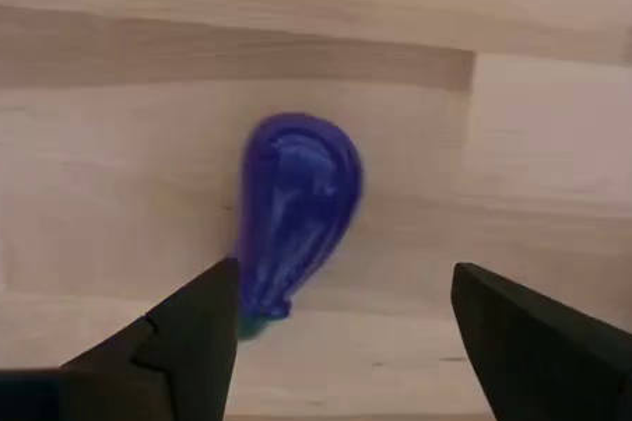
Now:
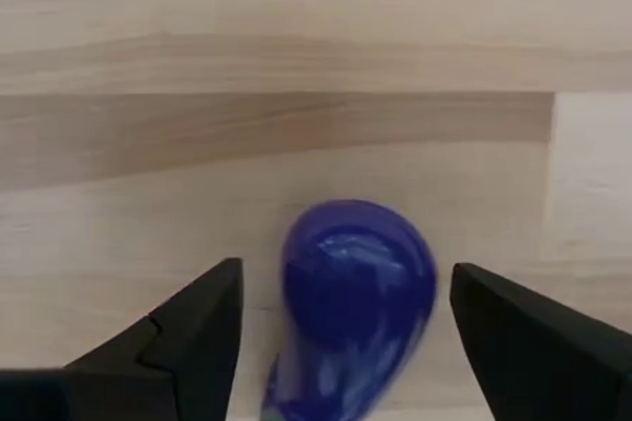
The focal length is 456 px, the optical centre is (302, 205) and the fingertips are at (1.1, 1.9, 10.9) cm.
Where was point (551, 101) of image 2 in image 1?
[472, 59]
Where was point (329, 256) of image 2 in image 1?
[282, 164]
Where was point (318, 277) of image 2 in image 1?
[270, 181]
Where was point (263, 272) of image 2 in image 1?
[225, 177]
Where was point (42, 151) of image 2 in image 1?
[59, 58]
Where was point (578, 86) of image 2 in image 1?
[494, 49]
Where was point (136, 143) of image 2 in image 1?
[136, 59]
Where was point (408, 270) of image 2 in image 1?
[341, 176]
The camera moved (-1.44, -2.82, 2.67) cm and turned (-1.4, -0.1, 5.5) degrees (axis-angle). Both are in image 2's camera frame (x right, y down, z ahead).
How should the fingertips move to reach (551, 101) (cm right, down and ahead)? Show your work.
Same point in image 1: (472, 59)
Lens distortion: small
Corrected for the turn = (472, 59) rotated by (1.4, 0.1, -5.5) degrees = (459, 31)
Shift in x = 459 - 551 = -92 px
Pixels from centre = 459 - 302 = 157 px
Depth = (focal length * move right - pixels from centre * move ahead) / shift = (456 * (-1.44) - 157 * 2.67) / (-92) = (-656.64 - 419.19) / (-92) = -1075.83 / (-92) = 11.7 cm
Right of the camera = (x - centre x) * depth / focal length = (551 - 302) * 11.7 / 456 = 6.4 cm
Down from the camera = (y - centre y) * depth / focal length = (101 - 205) * 11.7 / 456 = -2.7 cm
From the fingertips = (right, down, depth) - fingertips = (6.4, -2.7, 11.7) - (1.1, 1.9, 10.9) = (5.3, -4.6, 0.8) cm
Between the fingers? no
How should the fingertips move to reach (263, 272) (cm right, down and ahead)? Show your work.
Same point in image 1: (225, 177)
Lens distortion: small
Corrected for the turn = (225, 177) rotated by (1.4, 0.1, -5.5) degrees = (223, 173)
Shift in y = 173 - 272 = -99 px
Pixels from centre = 173 - 205 = -32 px
Depth = (focal length * move down - pixels from centre * move ahead) / shift = (456 * (-2.82) - (-32) * 2.67) / (-99) = (-1285.92 - (-85.44)) / (-99) = -1200.48 / (-99) = 12.1 cm
Right of the camera = (x - centre x) * depth / focal length = (263 - 302) * 12.1 / 456 = -1.0 cm
Down from the camera = (y - centre y) * depth / focal length = (272 - 205) * 12.1 / 456 = 1.8 cm
From the fingertips = (right, down, depth) - fingertips = (-1.0, 1.8, 12.1) - (1.1, 1.9, 10.9) = (-2.1, -0.1, 1.2) cm
Between the fingers? maybe
